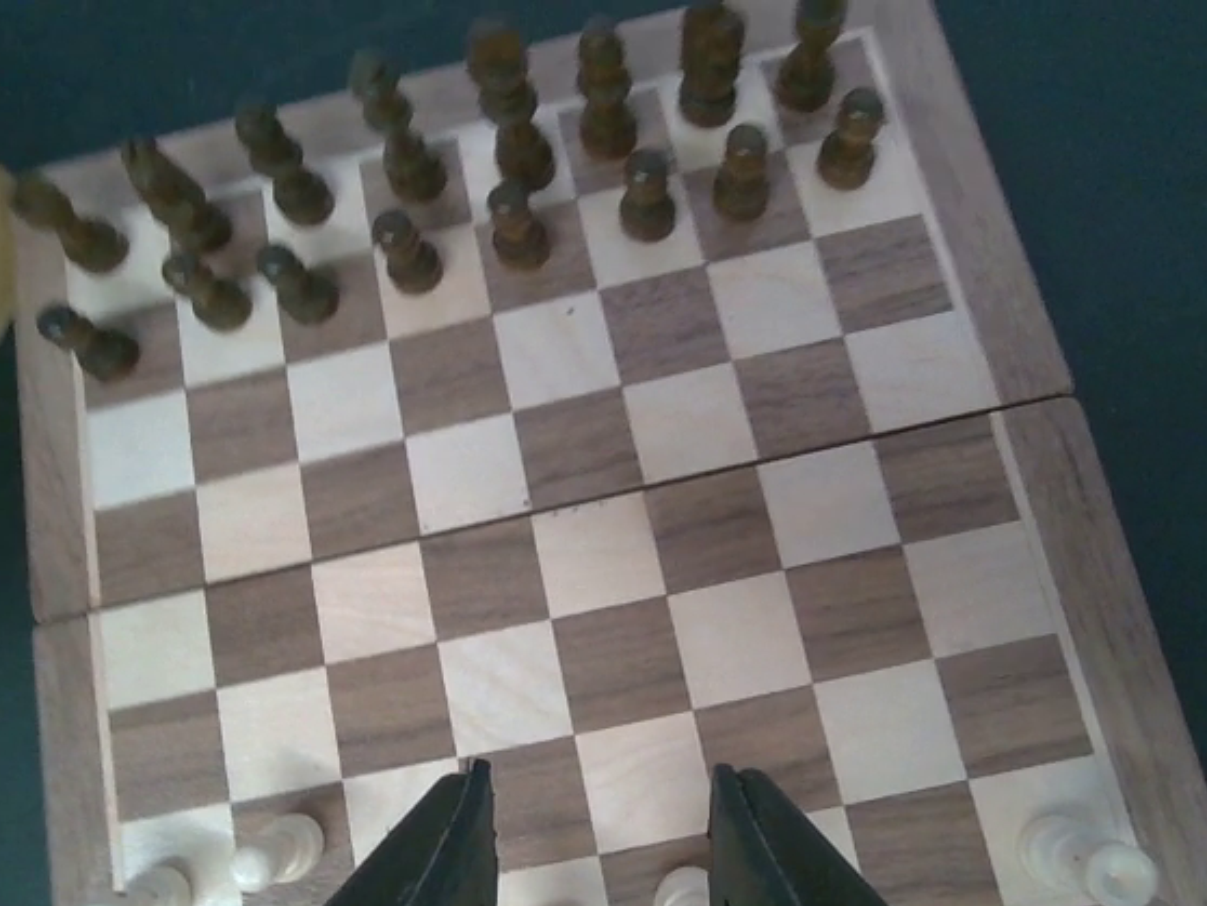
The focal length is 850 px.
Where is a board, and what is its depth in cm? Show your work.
Pixel: (788, 550)
Edges: (34, 575), (1106, 494)
Span in pixels = √((1106 − 34)² + (575 − 494)²) = 1075 px
Real span ≈ 28.9 cm
Distance = focal length × real span ÷ span in pixels = 850 × 28.9 ÷ 1075 = 22.9 cm
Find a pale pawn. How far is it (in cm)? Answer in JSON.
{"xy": [288, 848], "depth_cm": 20.1}
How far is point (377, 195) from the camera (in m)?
0.250
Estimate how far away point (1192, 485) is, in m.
0.235
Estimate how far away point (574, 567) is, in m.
0.222
